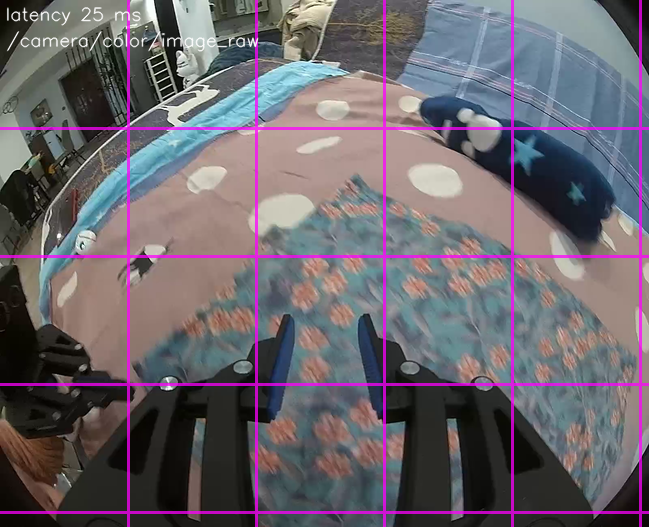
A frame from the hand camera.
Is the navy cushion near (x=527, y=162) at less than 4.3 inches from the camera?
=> no
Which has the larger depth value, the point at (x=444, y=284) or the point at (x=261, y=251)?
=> the point at (x=261, y=251)
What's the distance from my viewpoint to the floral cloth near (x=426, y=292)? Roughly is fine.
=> 7 inches
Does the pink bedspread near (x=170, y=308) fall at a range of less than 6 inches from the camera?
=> no
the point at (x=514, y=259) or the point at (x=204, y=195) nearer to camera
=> the point at (x=514, y=259)
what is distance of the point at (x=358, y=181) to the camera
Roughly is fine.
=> 11 inches
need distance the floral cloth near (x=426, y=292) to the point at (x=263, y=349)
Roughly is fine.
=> 5 inches
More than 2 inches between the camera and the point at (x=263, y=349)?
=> yes
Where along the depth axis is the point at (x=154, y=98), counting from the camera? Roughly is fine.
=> 107 inches
